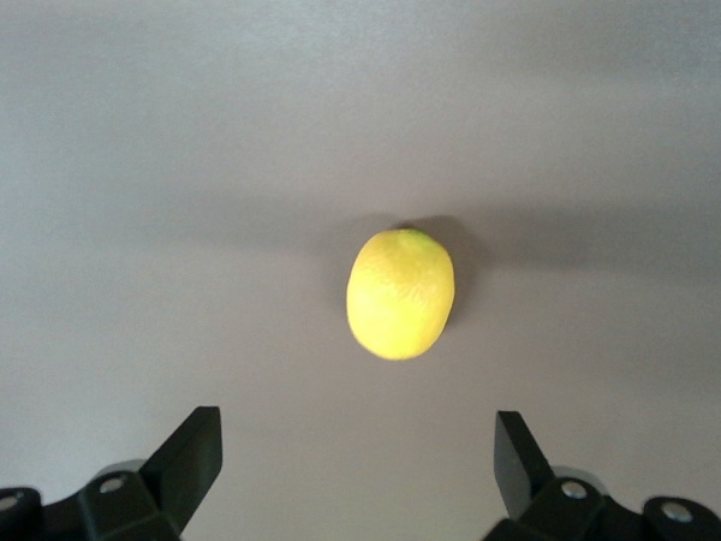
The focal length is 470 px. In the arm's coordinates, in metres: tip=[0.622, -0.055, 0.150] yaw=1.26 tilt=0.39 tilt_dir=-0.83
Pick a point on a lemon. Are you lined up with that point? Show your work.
Lemon: at (401, 275)
Where the gripper would land: (403, 301)
Gap right in the image: about -0.001 m
Gap up in the image: about 0.013 m
Image right, in the arm's axes = (cos(yaw), sin(yaw)) = (cos(1.26), sin(1.26)) = (0.306, 0.952)
Image up, in the arm's axes = (-sin(yaw), cos(yaw)) = (-0.952, 0.306)
Move = gap right * image right + gap up * image up = -0.001 * (0.306, 0.952) + 0.013 * (-0.952, 0.306) = (-0.013, 0.003) m
Goal = tip + move = (0.622, -0.055) + (-0.013, 0.003) = (0.609, -0.052) m
Distance to move = sqrt((-0.013)^2 + 0.003^2) = 0.013 m
Lined up (within 0.02 m)? 0.013 < 0.02, so yes
